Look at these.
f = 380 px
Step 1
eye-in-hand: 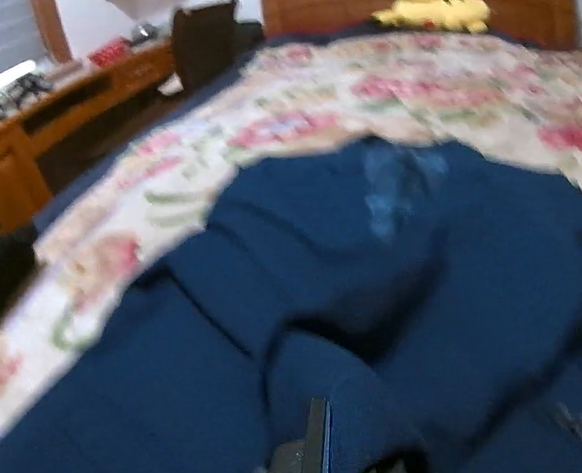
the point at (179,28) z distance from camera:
46.0 inches
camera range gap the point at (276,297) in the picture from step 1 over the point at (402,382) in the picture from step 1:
2.8 inches
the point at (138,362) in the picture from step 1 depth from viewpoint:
11.5 inches
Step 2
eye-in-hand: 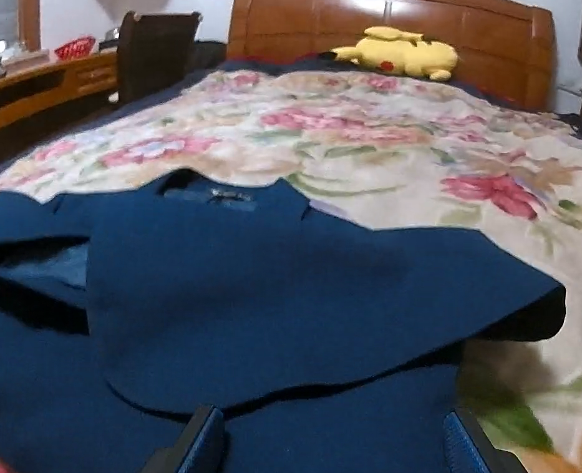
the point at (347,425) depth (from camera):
4.2 inches
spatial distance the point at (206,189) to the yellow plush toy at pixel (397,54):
48.8 inches
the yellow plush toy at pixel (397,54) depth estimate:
52.3 inches
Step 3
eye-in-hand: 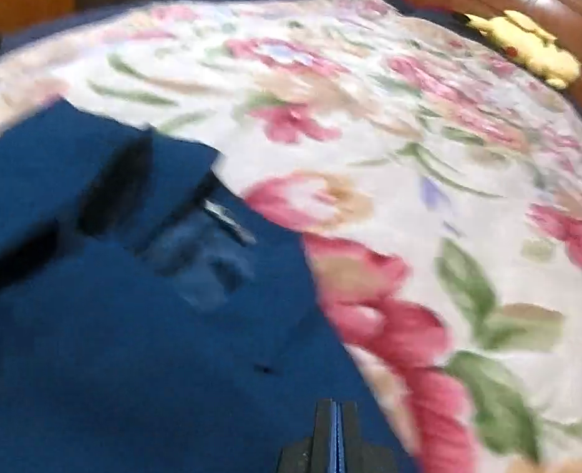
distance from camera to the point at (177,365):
5.6 inches
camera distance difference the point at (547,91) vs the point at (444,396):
34.4 inches
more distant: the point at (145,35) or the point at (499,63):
the point at (499,63)
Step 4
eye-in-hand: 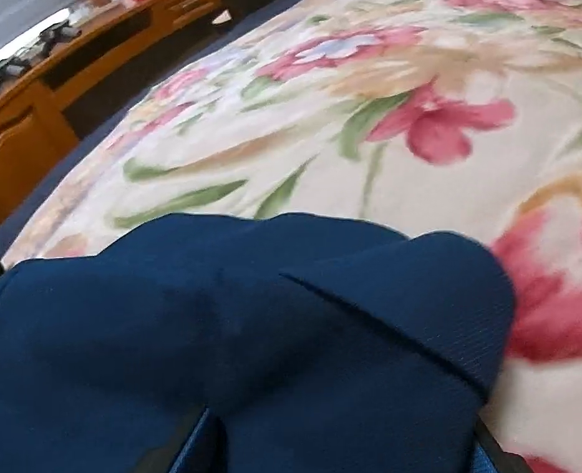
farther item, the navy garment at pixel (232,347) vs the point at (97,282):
the point at (97,282)
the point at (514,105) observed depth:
8.8 inches
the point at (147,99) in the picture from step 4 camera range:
25.9 inches
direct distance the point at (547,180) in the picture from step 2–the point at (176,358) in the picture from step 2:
22.4 inches
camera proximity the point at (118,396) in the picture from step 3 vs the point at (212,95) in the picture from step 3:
the point at (118,396) in the picture from step 3
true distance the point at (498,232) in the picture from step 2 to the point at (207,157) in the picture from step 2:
16.1 inches
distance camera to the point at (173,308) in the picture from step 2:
5.7 inches
